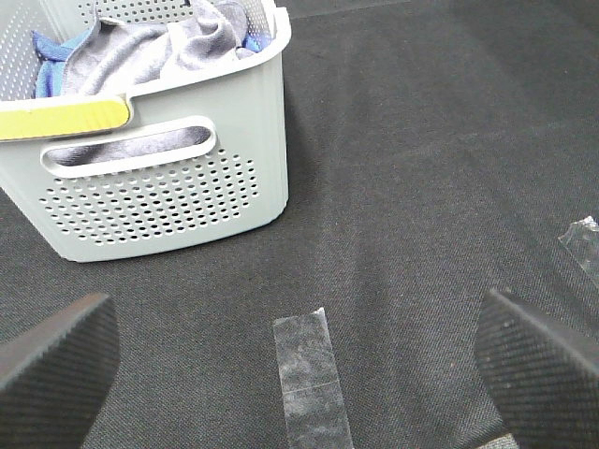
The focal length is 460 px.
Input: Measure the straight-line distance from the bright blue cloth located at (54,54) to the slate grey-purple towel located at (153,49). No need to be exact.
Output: 11 centimetres.
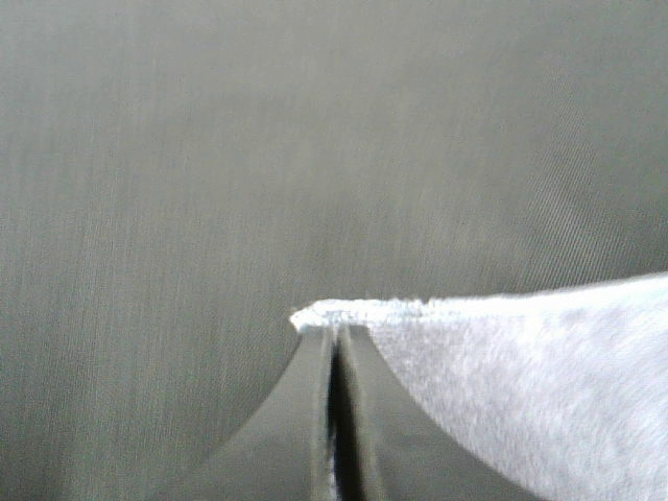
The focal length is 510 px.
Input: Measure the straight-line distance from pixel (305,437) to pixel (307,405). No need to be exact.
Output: 1 centimetre.
